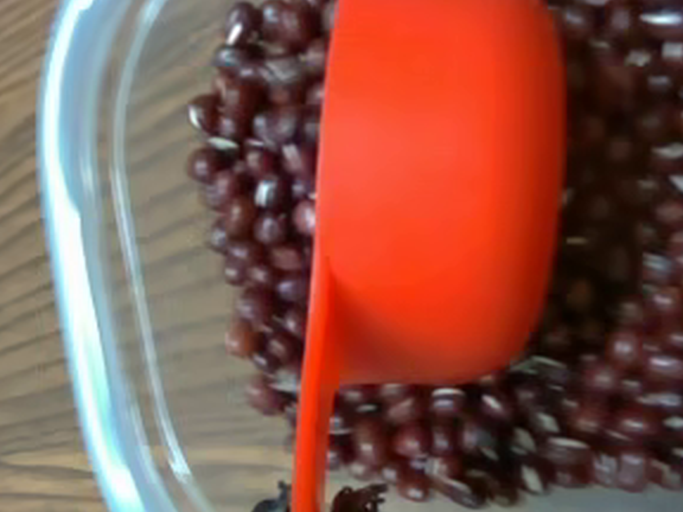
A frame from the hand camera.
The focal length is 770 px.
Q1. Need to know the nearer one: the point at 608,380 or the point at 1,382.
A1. Pretty sure it's the point at 608,380.

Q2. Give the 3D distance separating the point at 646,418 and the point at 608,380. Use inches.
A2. approx 0.3 inches

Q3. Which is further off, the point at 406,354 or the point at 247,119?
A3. Farther: the point at 247,119

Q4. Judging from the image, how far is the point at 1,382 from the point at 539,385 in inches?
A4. Somewhere around 8.1 inches.

